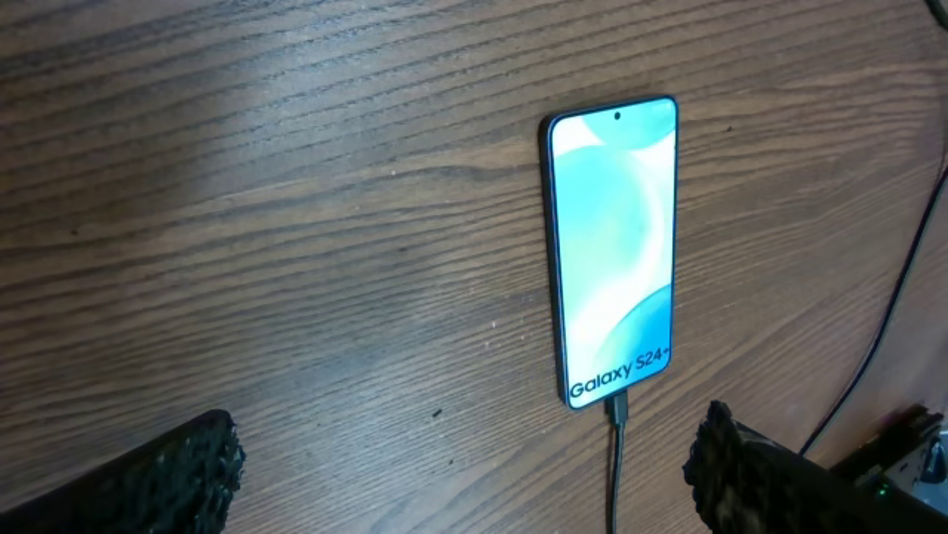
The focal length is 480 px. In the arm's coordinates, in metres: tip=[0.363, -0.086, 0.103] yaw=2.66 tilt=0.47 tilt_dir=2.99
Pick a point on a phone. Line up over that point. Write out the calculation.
Phone: pixel (608, 143)
Where the gripper would land: (349, 274)
Error right in the image ~ 0.119 m
Error up in the image ~ 0.050 m
Image right, in the arm's axes = (cos(yaw), sin(yaw)) = (cos(2.66), sin(2.66)) = (-0.886, 0.463)
Image up, in the arm's axes = (-sin(yaw), cos(yaw)) = (-0.463, -0.886)
Move = error right * image right + error up * image up = 0.119 * (-0.886, 0.463) + 0.050 * (-0.463, -0.886) = (-0.129, 0.011) m
New position = tip + move = (0.363, -0.086) + (-0.129, 0.011) = (0.234, -0.075) m
Length of the move = sqrt((-0.129)**2 + 0.011**2) = 0.129 m
Lined up already (within 0.02 m)? 0.129 >= 0.02, so no
